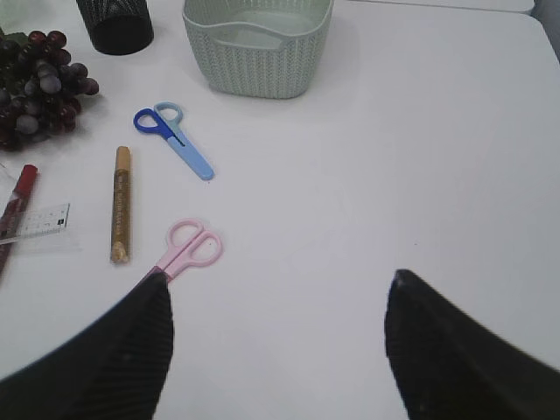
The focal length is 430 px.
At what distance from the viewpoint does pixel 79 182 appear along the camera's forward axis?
423mm

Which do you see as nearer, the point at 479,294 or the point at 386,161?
the point at 479,294

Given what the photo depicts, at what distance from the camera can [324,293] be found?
1.168 feet

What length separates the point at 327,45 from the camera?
0.564 m

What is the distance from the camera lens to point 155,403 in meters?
0.104

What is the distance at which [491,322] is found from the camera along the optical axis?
34.3 centimetres

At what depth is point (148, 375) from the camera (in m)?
0.098

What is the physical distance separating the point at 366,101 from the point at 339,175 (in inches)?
4.64

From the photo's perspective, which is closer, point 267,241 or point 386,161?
point 267,241

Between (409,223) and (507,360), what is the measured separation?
334mm

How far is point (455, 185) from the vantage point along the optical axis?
1.398 ft

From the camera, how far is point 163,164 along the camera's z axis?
438 millimetres

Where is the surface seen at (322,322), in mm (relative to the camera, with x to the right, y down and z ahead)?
(32, 102, 342)

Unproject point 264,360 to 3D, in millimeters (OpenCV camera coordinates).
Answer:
(-13, 125, 324)

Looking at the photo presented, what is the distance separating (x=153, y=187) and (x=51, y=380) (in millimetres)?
362

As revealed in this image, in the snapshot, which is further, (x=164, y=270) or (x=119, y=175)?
(x=119, y=175)

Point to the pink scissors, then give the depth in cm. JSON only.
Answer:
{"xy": [188, 248], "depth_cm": 37.4}

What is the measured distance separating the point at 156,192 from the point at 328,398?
9.45 inches
